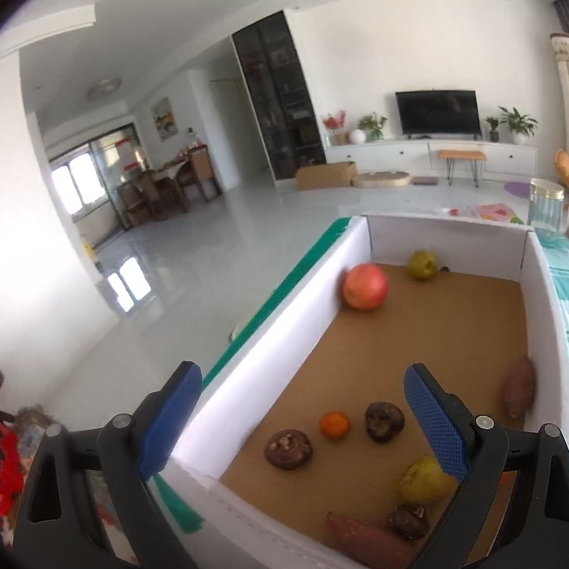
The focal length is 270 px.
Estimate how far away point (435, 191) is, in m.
2.122
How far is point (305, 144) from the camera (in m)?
2.958
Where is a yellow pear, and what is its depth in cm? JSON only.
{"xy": [424, 480], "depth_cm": 16.5}
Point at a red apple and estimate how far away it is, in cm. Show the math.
Location: (365, 287)
Opposite edges: (340, 286), (388, 286)
Size in pixels = 388 − 340 = 48 px
Physical size ≈ 6.9 cm
Depth = focal length × physical size ÷ size in pixels = 270 × 6.9 ÷ 48 = 38.8 cm
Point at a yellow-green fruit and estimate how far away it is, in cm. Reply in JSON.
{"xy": [422, 264], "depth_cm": 40.5}
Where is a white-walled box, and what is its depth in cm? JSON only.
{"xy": [269, 346], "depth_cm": 28.7}
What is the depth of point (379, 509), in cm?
18.0
